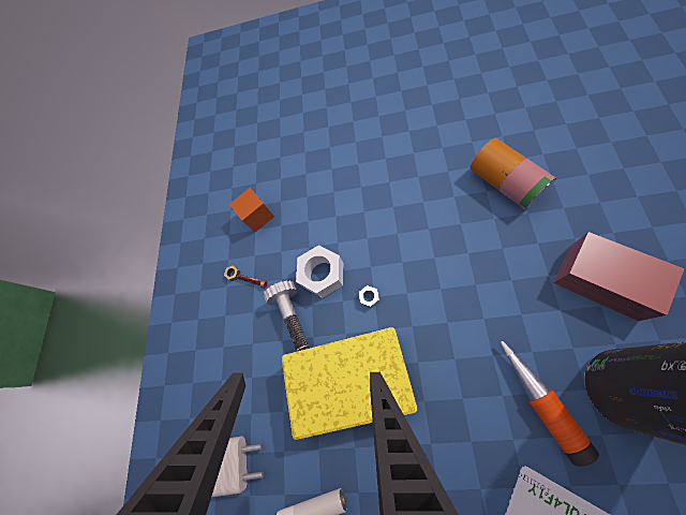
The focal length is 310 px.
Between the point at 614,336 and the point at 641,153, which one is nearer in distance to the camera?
the point at 614,336

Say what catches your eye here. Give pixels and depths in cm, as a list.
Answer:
- bolt (287, 311): 26.7 cm
- marker (554, 414): 20.9 cm
- nut (367, 291): 27.5 cm
- sponge (343, 382): 22.5 cm
- battery (319, 505): 22.1 cm
- plug (235, 468): 23.8 cm

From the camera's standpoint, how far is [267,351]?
11.01 inches

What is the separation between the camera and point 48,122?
1695mm

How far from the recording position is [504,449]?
0.222m

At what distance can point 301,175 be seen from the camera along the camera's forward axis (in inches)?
13.30

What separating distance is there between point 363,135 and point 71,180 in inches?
70.37

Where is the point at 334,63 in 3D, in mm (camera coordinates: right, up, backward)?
(-10, 240, -386)

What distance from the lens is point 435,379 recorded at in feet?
0.807

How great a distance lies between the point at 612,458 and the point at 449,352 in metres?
0.120

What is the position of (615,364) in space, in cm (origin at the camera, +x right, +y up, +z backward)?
(17.2, -6.7, -19.5)

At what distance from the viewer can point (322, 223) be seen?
1.027 feet

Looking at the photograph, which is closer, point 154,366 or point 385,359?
point 385,359

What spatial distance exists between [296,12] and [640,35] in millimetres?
403

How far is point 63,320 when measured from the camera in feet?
4.049

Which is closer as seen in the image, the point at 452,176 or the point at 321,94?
the point at 452,176

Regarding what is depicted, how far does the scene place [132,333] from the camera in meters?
1.155

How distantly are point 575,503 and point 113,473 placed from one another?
1.303 metres
